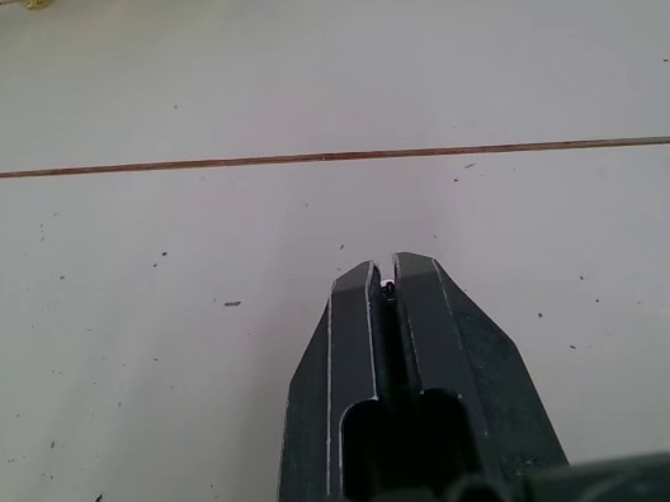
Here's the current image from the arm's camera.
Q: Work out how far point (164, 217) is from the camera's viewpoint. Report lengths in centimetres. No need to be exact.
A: 15
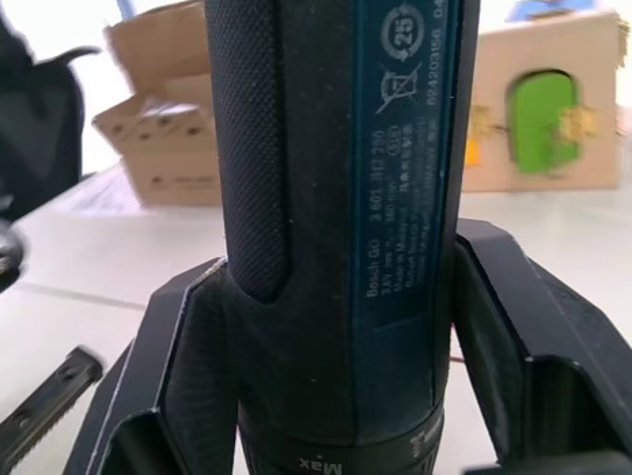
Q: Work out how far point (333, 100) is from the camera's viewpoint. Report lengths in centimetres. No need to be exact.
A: 6
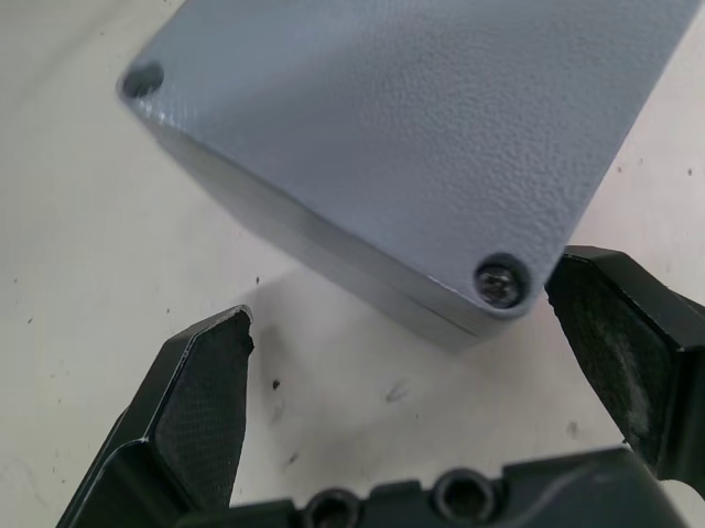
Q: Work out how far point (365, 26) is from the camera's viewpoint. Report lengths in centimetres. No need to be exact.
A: 7
